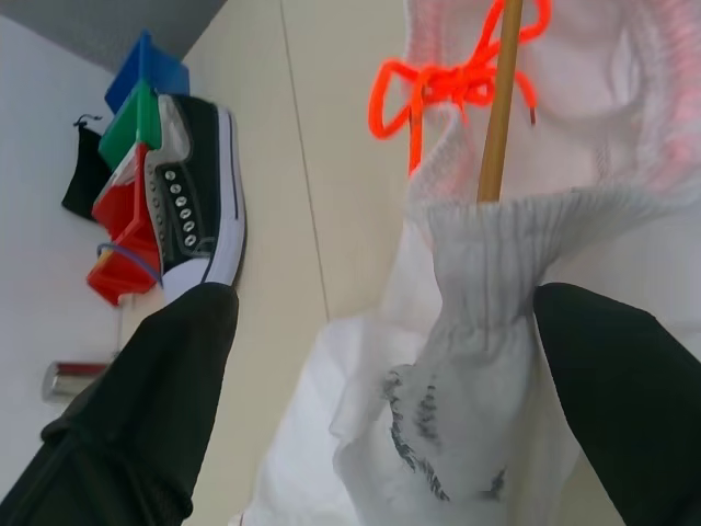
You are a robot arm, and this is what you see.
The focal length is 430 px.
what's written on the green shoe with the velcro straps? it has lace eyelets, not velcro straps
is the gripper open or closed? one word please open
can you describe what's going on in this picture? two dark gripper fingers are on either side of some bunched white fabric with a wooden stick poking into it and a bright orange cord tied nearby. off to the left there's a dark sneaker with a white sole next to blue, green and red plastic bins. it all sits on a pale surface, with a shiny metal cylinder near the left edge.
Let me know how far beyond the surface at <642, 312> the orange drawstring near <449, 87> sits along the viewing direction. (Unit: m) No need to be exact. 0.08
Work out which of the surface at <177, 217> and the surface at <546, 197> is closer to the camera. surface at <546, 197>
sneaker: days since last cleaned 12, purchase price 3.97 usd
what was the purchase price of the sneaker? the sneaker's purchase price was 3.97 usd.
